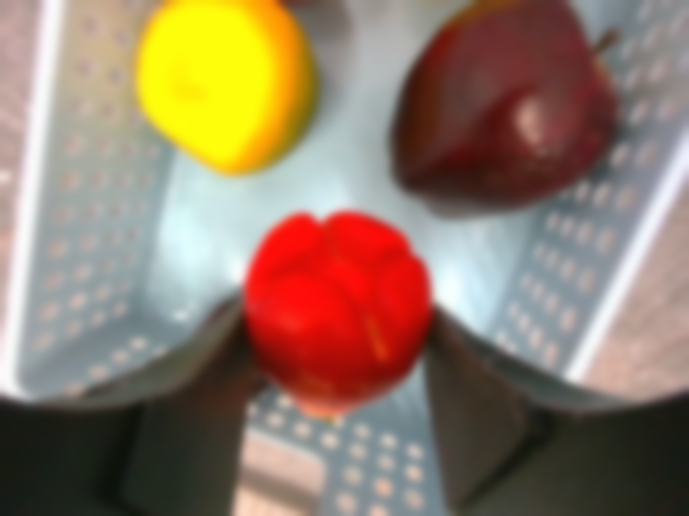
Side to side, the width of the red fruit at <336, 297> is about 0.054 metres.
